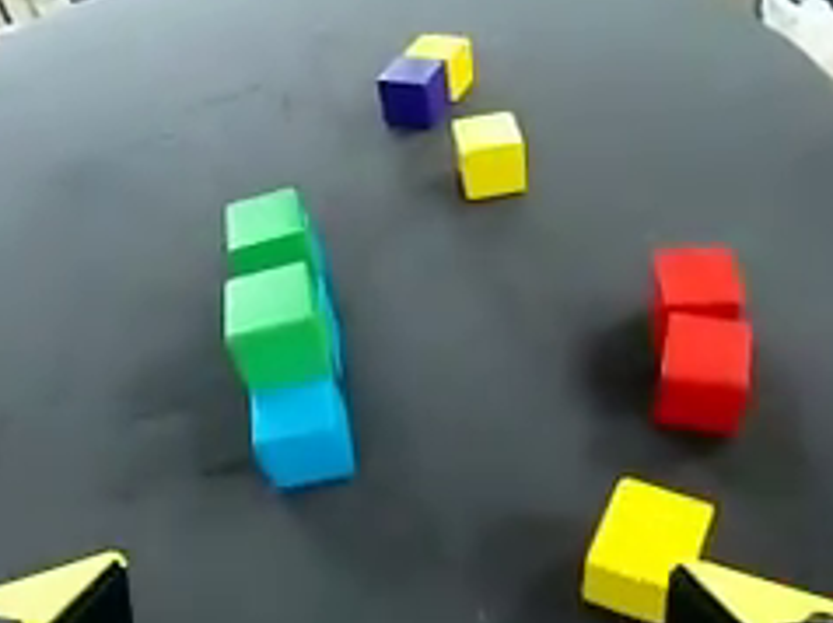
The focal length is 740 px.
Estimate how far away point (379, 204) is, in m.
0.38
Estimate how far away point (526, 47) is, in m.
0.47
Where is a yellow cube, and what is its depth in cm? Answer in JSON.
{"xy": [652, 530], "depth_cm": 19.6}
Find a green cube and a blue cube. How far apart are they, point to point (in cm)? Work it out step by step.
Green cube: at (271, 309), depth ≈ 24.4 cm
Blue cube: at (302, 432), depth ≈ 24.4 cm
Offset in the image plane ≈ 4.3 cm
Depth offset = 24.4 - 24.4 = 0.0 cm
Distance = sqrt(offset in the image plane^2 + depth offset^2) = sqrt(4.3^2 + 0.0^2) = 4.3 cm
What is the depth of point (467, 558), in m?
0.23
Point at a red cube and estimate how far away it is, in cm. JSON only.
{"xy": [705, 351], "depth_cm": 23.8}
